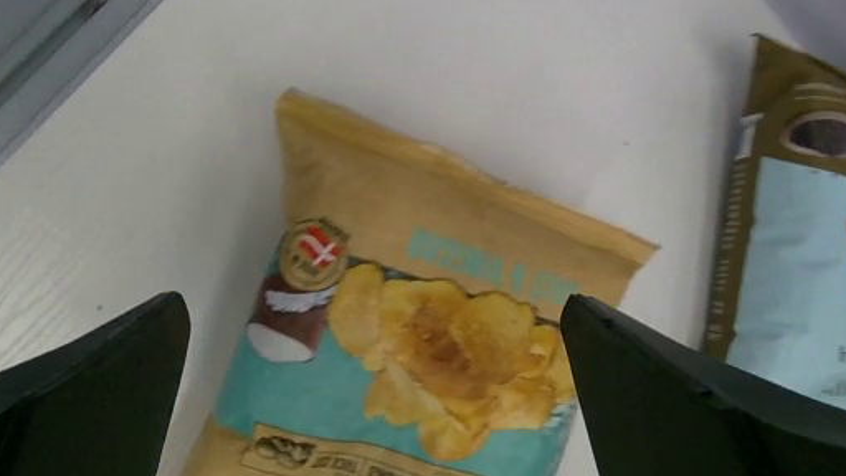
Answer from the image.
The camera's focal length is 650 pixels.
Please estimate how far the yellow-gold bag near (402, 440) lies ahead of the gripper tips along its pointing axis. Roughly is fine. 0.03 metres
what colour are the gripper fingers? Black
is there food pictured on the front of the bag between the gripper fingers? Yes, there is
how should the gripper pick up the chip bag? Gently, avoid crushing the contents
